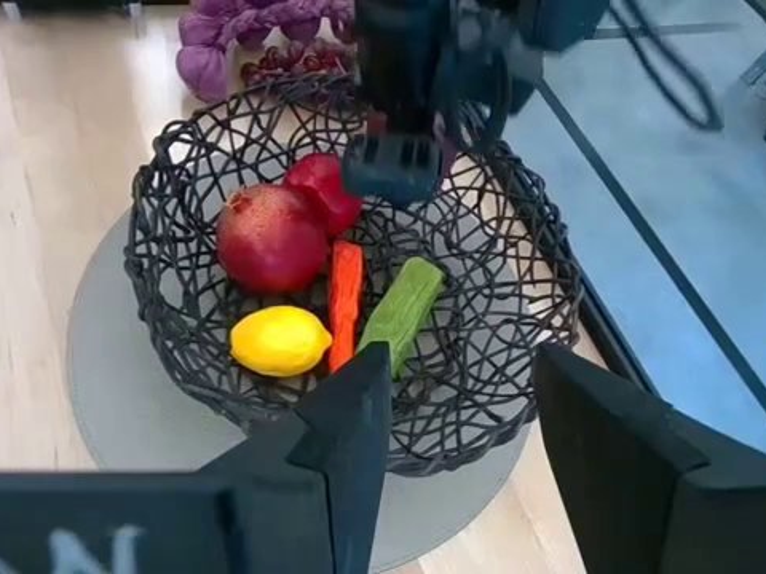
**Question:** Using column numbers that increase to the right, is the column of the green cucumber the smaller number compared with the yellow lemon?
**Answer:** no

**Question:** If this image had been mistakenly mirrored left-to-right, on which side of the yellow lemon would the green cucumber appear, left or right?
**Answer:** left

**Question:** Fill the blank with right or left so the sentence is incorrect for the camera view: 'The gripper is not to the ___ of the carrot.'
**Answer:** right

